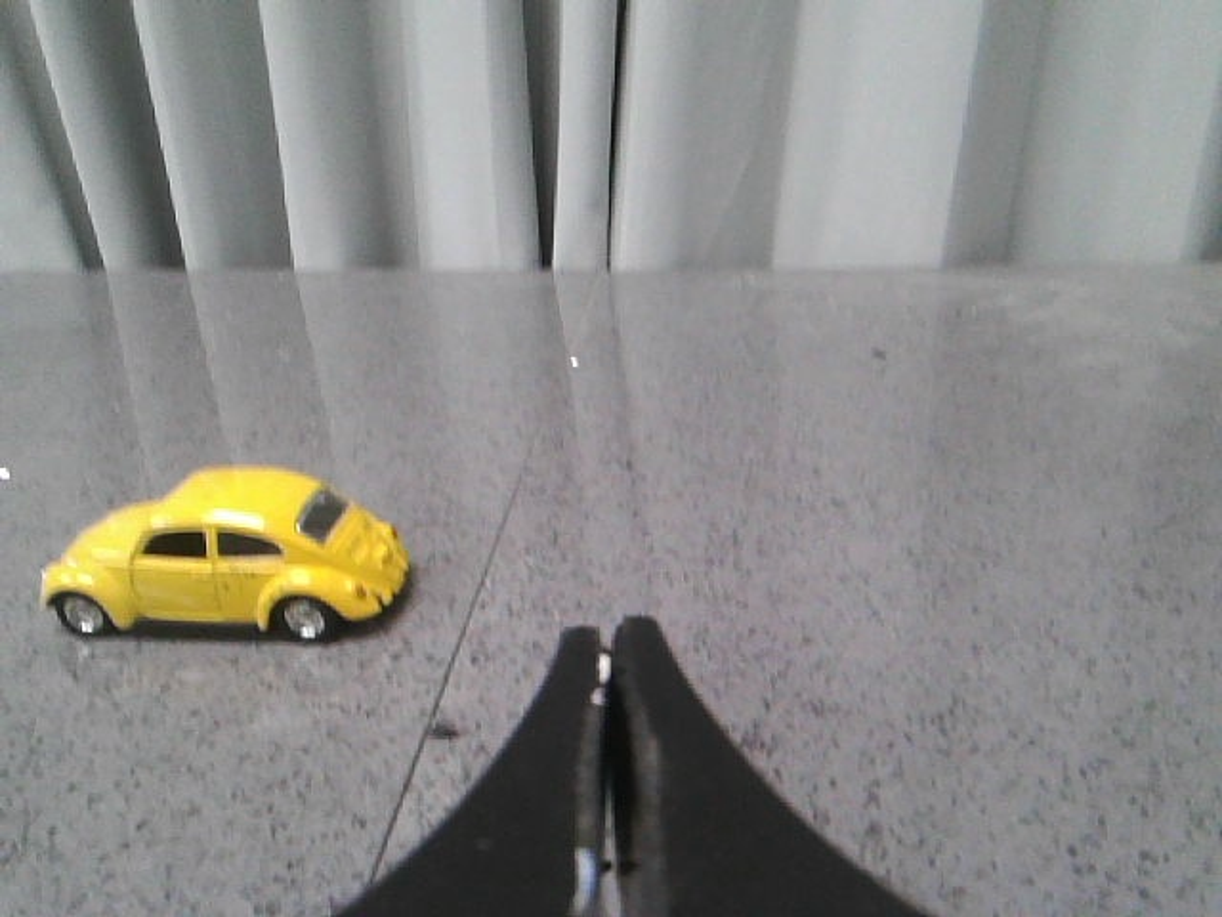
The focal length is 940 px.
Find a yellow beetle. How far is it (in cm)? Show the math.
Pixel: (243, 545)
Endpoints: (66, 548), (408, 557)
Size in the image = sqrt((408 - 66)^2 + (557 - 548)^2) = 342 px
True size ≈ 10.2 cm
Distance from the camera = focal length * true size / size in the image = 940 * 10.2 / 342 = 28.0 cm
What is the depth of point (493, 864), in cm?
6.7
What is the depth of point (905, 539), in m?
0.325
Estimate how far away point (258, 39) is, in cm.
69.8
